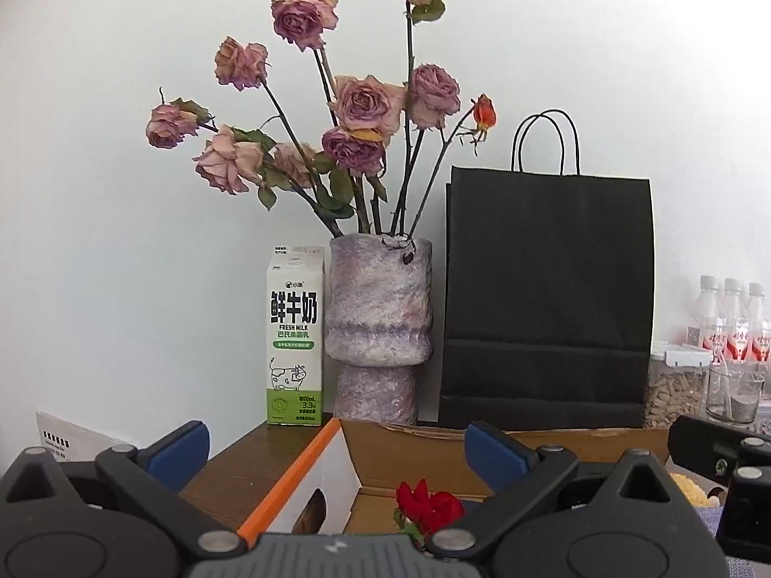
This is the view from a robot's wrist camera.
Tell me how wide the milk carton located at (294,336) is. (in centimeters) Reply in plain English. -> The estimated width of the milk carton located at (294,336) is 7.1 centimeters.
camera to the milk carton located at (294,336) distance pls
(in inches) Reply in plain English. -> The camera sees the milk carton located at (294,336) at a depth of 19.7 inches.
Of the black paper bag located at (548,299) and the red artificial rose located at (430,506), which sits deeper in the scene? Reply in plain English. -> Of the black paper bag located at (548,299) and the red artificial rose located at (430,506), the one with the larger depth is the black paper bag.
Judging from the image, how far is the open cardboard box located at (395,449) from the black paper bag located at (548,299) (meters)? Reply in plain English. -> The 3D distance between the open cardboard box located at (395,449) and the black paper bag located at (548,299) comes to 0.240 meters.
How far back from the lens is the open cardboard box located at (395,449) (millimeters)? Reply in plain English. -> Measured from the camera, the open cardboard box located at (395,449) is 323 millimeters away.
